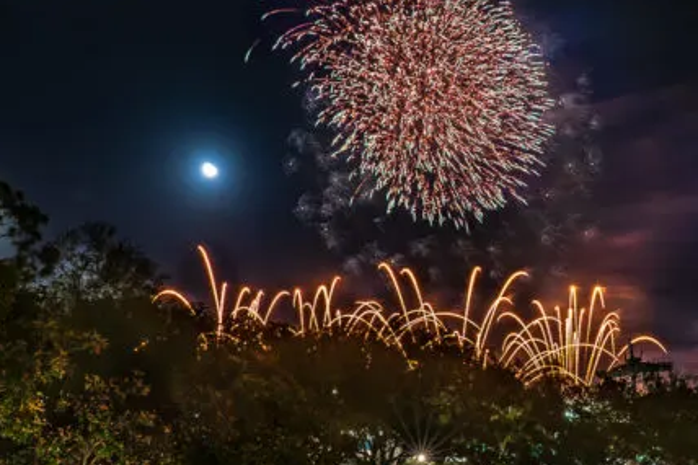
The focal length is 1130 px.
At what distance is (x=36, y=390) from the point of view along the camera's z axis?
76.2 ft

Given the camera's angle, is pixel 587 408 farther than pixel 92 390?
Yes

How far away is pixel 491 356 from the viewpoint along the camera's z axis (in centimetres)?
6794

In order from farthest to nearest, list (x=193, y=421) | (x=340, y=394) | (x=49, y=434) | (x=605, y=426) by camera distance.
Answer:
(x=605, y=426)
(x=340, y=394)
(x=193, y=421)
(x=49, y=434)

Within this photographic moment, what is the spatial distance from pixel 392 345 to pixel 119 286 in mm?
15652

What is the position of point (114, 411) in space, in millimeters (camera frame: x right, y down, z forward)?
(-5644, 4366, 27913)

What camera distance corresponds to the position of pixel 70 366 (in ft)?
85.7

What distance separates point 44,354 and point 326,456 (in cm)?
1195

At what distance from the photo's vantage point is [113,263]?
2638 inches

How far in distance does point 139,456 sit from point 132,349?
1342 cm

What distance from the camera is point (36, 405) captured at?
73.6 ft

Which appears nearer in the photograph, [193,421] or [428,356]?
[193,421]

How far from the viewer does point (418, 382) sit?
56.3m

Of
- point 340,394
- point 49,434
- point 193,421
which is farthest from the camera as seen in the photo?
point 340,394

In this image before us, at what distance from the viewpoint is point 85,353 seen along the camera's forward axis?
35.2 m

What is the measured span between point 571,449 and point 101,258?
29680mm

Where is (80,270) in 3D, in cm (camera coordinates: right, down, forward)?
(-1519, 218, 6603)

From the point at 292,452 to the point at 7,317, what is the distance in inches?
353

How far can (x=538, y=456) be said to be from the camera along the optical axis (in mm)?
68923

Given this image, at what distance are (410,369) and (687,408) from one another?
29.1 m

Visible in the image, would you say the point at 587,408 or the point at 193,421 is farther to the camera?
the point at 587,408

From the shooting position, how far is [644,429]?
69768 mm

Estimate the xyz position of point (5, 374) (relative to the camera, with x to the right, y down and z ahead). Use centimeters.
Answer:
(-665, 278, 2265)
